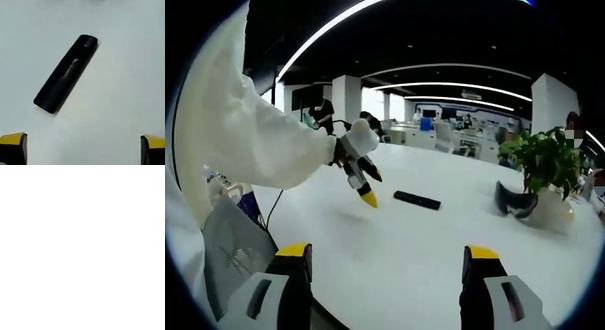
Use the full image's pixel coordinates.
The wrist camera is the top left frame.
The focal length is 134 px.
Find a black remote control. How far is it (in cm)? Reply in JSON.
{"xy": [66, 74], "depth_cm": 20.4}
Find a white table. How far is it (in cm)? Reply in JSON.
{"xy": [154, 52], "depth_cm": 21.7}
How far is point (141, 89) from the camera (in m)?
0.184
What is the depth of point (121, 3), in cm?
32.5
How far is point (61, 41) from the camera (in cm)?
26.4
